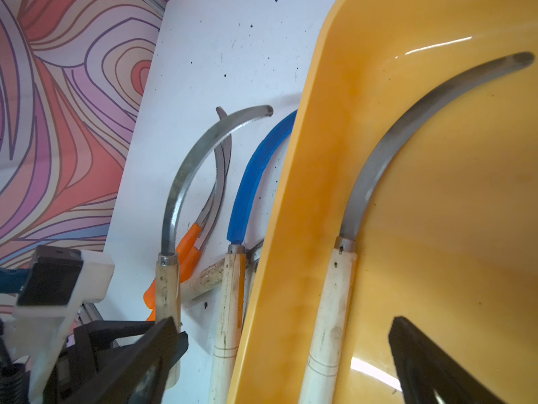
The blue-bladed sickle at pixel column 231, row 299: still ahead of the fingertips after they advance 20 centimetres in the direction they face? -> No
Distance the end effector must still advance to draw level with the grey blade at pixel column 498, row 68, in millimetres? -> Roughly 104 millimetres
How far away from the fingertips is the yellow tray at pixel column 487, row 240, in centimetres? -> Roughly 13.4 centimetres
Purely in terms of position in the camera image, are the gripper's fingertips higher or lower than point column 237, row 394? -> Higher
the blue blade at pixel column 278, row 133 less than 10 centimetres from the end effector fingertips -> No
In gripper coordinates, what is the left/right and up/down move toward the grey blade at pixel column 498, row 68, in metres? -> 0.136 metres right / 0.095 metres up
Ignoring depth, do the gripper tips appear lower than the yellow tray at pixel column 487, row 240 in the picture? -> Yes
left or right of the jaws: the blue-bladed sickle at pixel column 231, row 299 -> Left
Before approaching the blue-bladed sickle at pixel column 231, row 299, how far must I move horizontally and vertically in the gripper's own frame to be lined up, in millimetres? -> 53 millimetres left / 85 millimetres down
